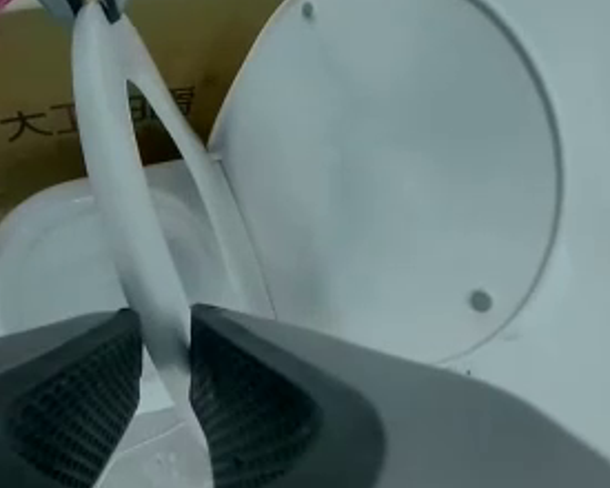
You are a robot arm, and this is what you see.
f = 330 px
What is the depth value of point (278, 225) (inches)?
16.6 in
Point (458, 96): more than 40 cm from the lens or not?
No
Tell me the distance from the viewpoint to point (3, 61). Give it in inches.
9.5 in
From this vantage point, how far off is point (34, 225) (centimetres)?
39.3 cm
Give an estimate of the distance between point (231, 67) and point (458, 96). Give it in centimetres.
38.1 cm
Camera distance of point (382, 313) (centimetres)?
33.1 cm
